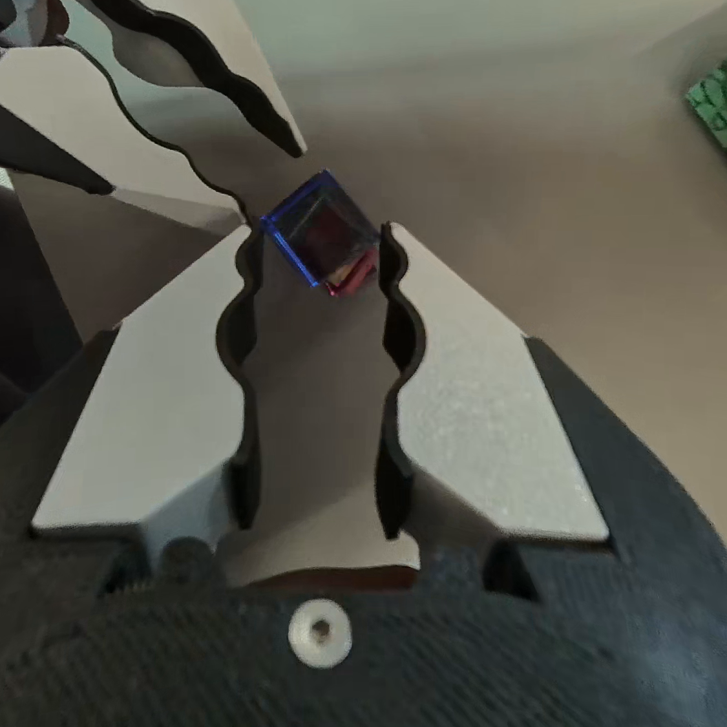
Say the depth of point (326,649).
0.059 meters
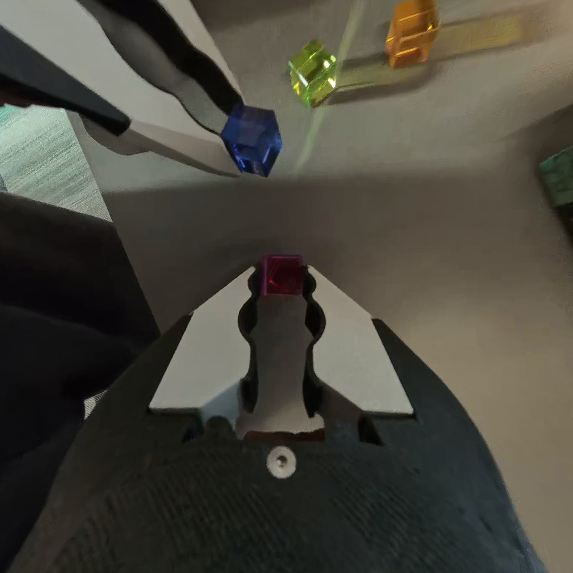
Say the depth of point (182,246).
0.223 meters
